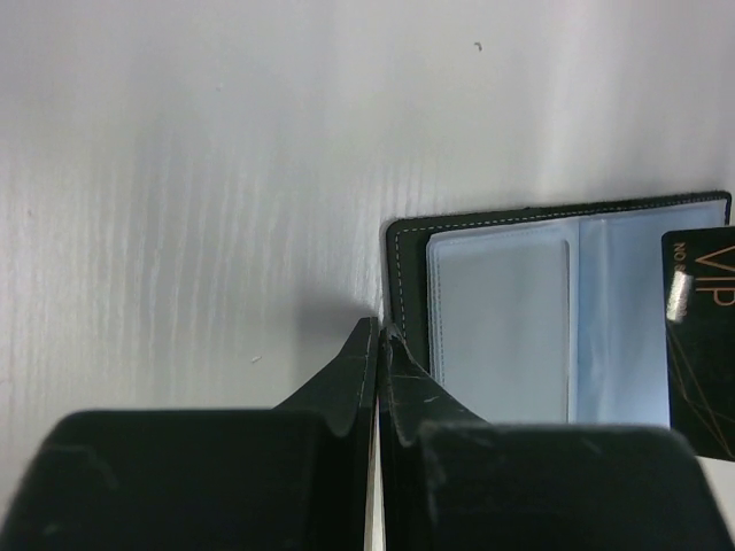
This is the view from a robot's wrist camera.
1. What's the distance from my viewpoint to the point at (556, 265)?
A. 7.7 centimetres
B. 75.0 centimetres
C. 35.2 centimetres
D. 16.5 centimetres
D
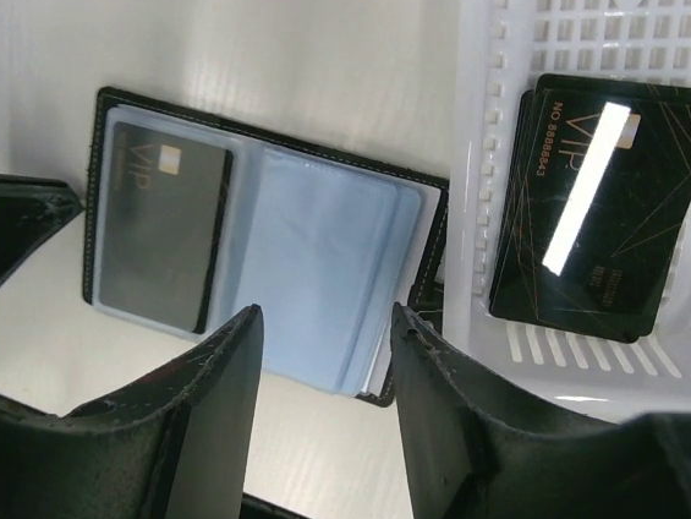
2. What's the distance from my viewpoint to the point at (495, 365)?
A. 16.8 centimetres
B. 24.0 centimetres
A
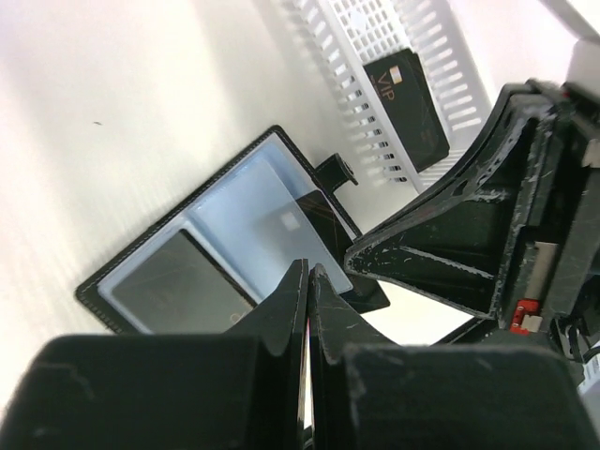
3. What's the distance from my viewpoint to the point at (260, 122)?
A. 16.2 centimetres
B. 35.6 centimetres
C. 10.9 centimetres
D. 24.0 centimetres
D
